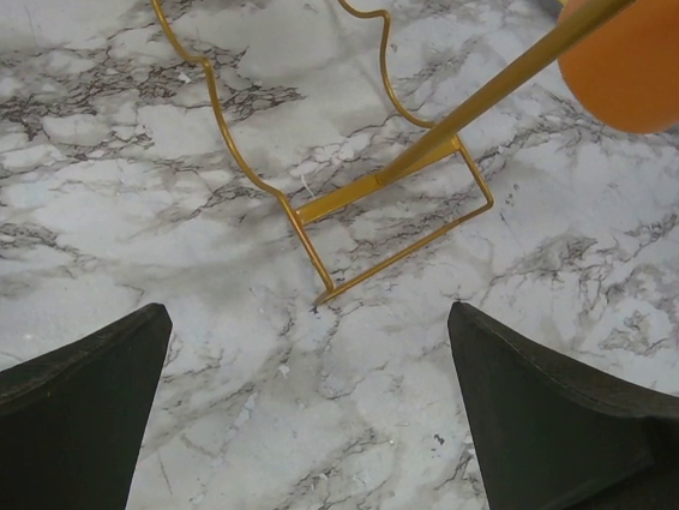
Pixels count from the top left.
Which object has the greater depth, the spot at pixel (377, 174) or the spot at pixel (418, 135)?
the spot at pixel (418, 135)

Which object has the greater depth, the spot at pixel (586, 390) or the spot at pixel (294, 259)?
the spot at pixel (294, 259)

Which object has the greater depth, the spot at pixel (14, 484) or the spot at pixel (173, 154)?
the spot at pixel (173, 154)

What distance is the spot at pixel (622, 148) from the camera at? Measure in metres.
approx. 0.493 metres

